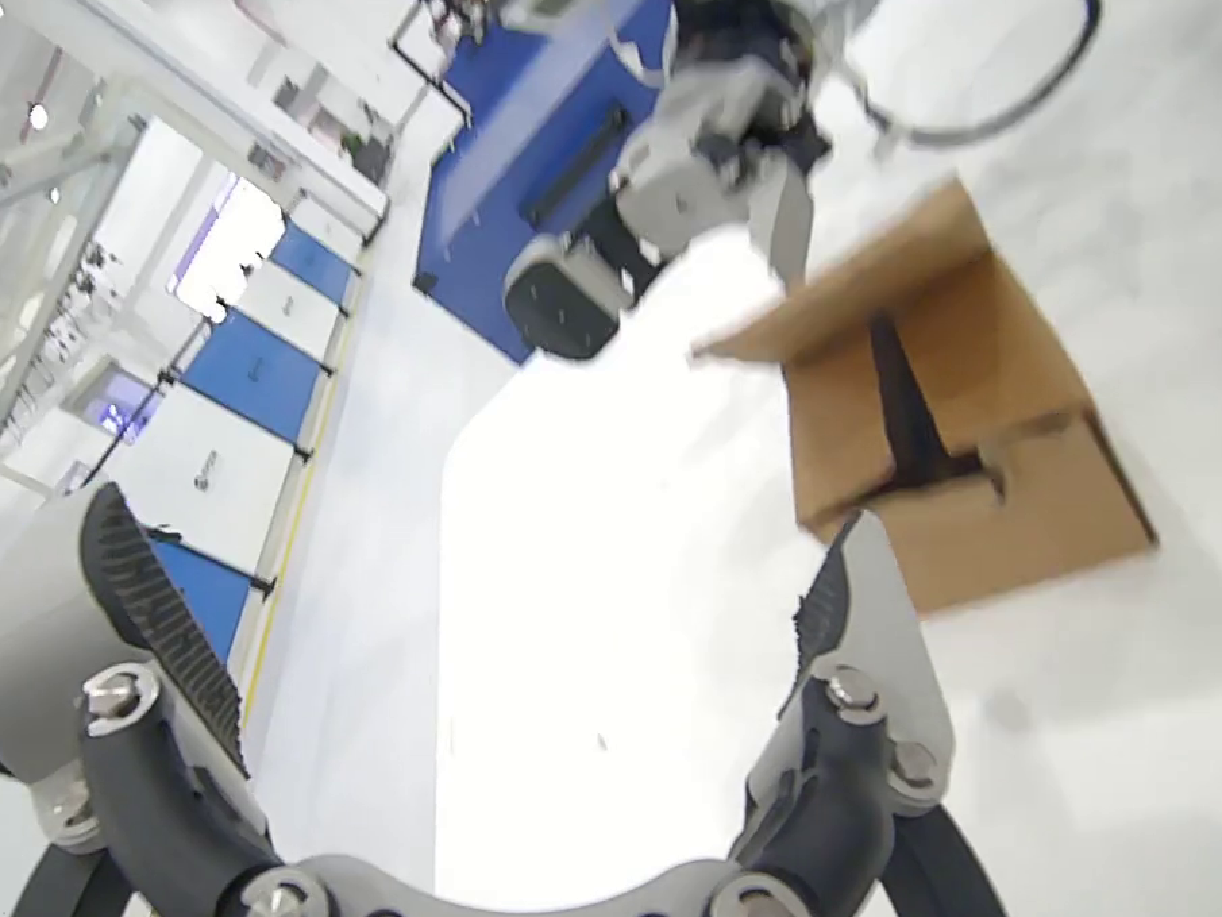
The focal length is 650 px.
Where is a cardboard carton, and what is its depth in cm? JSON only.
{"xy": [939, 403], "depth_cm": 19.5}
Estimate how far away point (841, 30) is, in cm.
27.4
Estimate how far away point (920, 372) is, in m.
0.206
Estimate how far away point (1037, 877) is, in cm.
18.2
